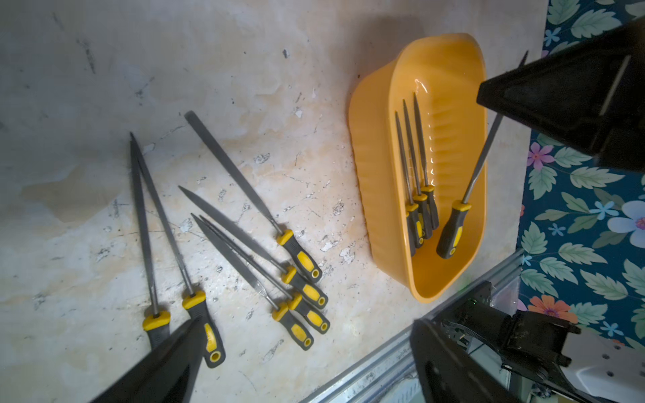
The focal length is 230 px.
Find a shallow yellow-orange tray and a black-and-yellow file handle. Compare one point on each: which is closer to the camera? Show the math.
Shallow yellow-orange tray: at (437, 69), depth: about 26.4 cm
Black-and-yellow file handle: at (193, 304), depth: about 17.2 cm
Compare the depths: 17.2 < 26.4
Closer: black-and-yellow file handle
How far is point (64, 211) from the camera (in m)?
0.138
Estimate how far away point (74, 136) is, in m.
0.136
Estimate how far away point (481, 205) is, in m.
0.293
